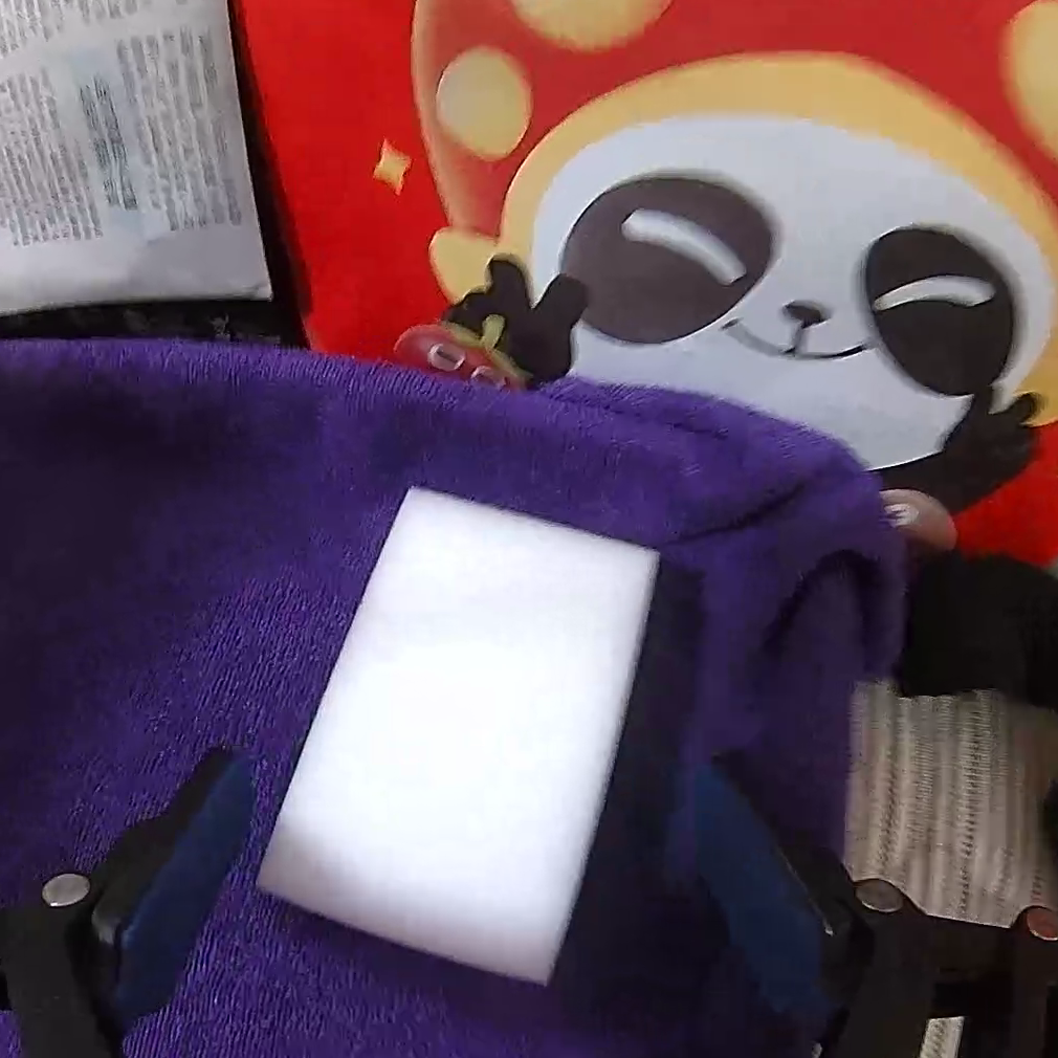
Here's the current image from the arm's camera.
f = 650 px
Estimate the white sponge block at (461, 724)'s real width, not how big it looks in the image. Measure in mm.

about 50 millimeters

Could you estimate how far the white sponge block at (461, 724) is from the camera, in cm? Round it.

about 10 centimeters

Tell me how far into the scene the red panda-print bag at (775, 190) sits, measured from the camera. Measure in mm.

about 84 millimeters

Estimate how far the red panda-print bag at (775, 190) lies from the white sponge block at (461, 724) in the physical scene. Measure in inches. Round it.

about 4 inches

